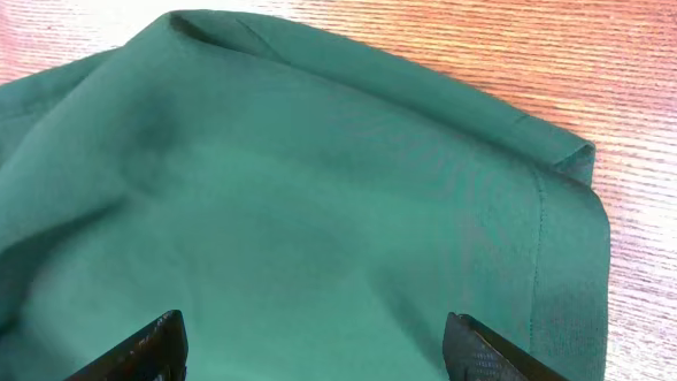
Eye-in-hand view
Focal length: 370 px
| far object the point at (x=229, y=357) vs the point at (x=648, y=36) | point at (x=229, y=357) |
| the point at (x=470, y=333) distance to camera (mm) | 82 |
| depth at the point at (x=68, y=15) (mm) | 204 |
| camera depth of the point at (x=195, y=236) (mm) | 199 |
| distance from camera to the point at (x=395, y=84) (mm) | 165 |
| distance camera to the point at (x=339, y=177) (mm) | 175 |
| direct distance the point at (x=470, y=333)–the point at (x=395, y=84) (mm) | 114 |
